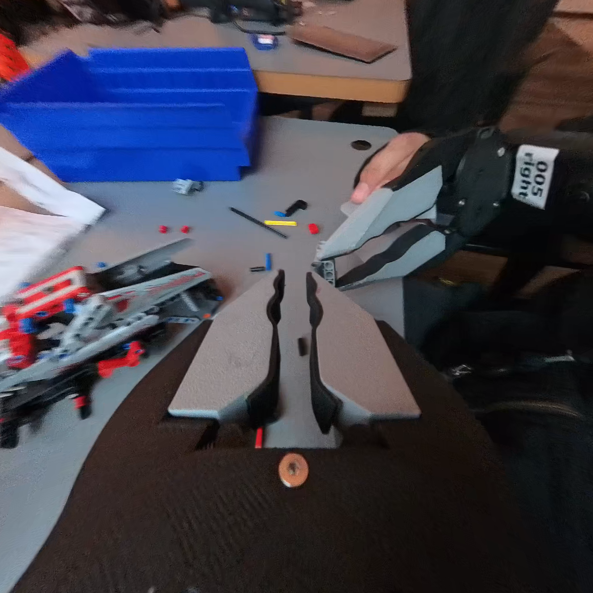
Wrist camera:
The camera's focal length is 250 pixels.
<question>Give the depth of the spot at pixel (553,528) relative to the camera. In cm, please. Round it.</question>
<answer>16 centimeters</answer>
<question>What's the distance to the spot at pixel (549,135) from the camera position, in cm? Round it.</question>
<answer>17 centimeters</answer>
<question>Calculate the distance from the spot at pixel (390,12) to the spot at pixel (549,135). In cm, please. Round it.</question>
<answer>82 centimeters</answer>
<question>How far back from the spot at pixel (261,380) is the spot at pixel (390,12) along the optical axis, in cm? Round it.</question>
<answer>59 centimeters</answer>
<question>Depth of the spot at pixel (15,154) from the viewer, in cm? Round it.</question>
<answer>41 centimeters</answer>
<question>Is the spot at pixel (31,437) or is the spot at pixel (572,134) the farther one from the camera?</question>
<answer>the spot at pixel (31,437)</answer>
